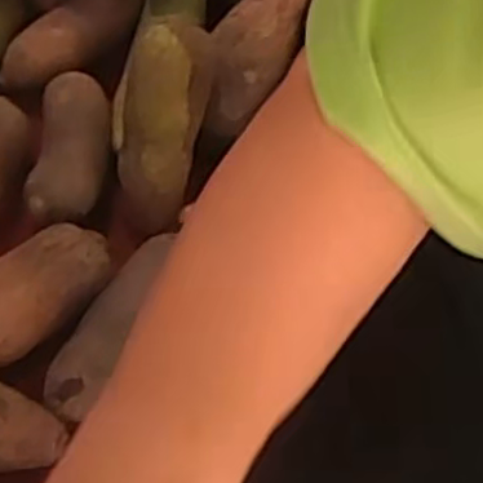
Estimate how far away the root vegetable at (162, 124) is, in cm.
69.1
